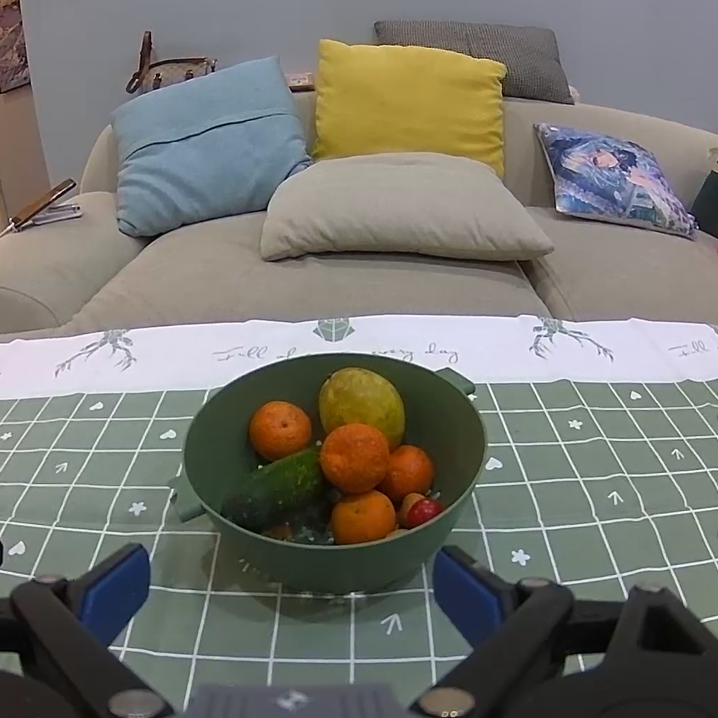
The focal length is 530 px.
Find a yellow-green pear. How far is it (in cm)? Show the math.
Pixel: (361, 398)
Edge pixels: (318, 394), (405, 414)
Apparent size = √((405 − 318)² + (414 − 394)²) = 89 px
Actual size ≈ 6.4 cm
Distance from the camera = focal length × actual size ÷ apparent size = 530 × 6.4 ÷ 89 = 38.1 cm
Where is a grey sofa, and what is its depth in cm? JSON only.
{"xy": [301, 263], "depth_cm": 78.2}
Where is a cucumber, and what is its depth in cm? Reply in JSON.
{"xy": [277, 488], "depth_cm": 30.9}
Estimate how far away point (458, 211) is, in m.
0.734
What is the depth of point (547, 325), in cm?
59.7
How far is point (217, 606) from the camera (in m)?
0.329
